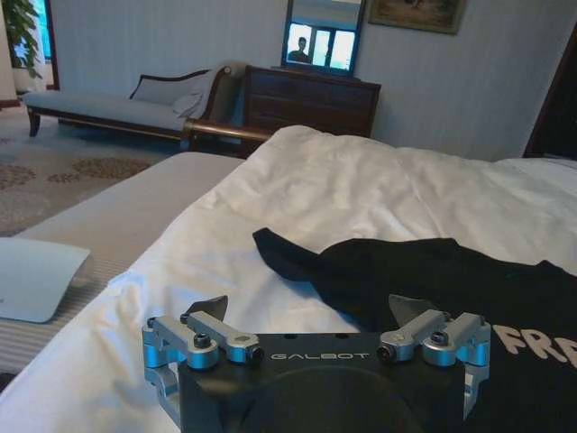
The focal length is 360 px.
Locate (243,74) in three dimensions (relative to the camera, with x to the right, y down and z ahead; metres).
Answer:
(-0.406, -1.276, 3.072)

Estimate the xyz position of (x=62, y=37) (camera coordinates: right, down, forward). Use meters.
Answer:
(-2.324, -1.876, 3.584)

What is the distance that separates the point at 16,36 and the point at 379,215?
18.346ft

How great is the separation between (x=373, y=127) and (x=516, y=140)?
1393 millimetres

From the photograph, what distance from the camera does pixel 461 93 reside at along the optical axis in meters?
3.379

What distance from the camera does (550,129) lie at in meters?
3.242

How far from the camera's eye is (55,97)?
3.072 metres

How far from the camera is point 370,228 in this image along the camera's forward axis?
664 mm

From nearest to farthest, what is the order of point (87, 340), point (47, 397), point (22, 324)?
point (47, 397)
point (87, 340)
point (22, 324)

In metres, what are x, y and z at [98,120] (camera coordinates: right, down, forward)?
(-1.690, -0.889, 3.101)

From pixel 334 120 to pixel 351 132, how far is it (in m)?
0.177

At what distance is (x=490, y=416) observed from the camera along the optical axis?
0.323 metres

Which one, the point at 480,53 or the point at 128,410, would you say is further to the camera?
the point at 480,53

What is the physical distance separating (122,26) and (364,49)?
7.866ft

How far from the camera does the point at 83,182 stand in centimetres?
240.0

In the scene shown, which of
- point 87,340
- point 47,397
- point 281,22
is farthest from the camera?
point 281,22

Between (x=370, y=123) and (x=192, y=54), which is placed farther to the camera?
(x=192, y=54)

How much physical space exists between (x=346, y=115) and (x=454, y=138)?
123.2 cm

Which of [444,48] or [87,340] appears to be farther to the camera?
[444,48]

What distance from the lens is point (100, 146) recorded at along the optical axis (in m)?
3.243

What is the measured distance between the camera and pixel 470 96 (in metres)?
3.379

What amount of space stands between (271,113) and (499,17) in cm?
219.0

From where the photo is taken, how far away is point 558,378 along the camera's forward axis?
380 millimetres
